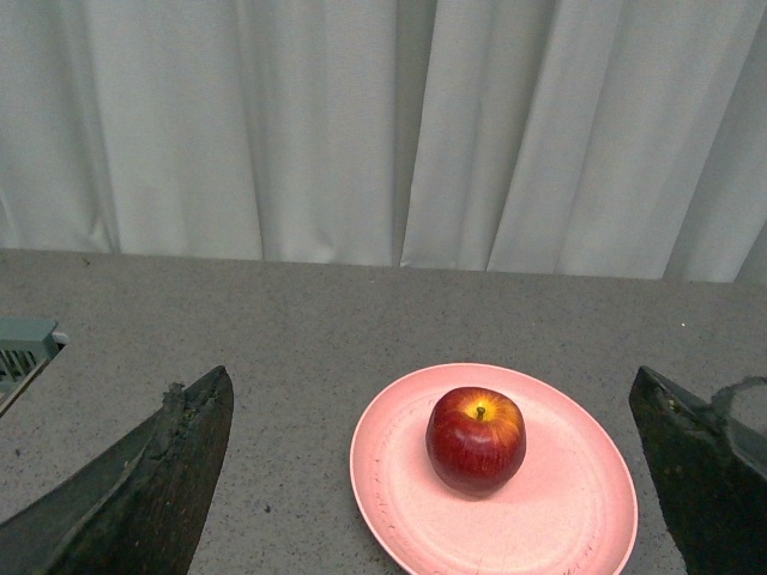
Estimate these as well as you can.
Prompt: How far in front of the end effector tip, along its axis, is the plate at <563, 504> in centimeters? A rough figure will do. Write numbers in words.
Response: seventeen centimetres

Prompt: gripper-frame offset to the apple at <476, 440> in centimeters? A rough figure will do. Write numbers in words.
Response: right: six centimetres, then down: twenty centimetres, then forward: seventeen centimetres

Prompt: How far left/right must the TCP travel to sit in line with the plate at <563, 504> in centimeters? A rough figure will do. Write numbers in words.
Response: right: fourteen centimetres

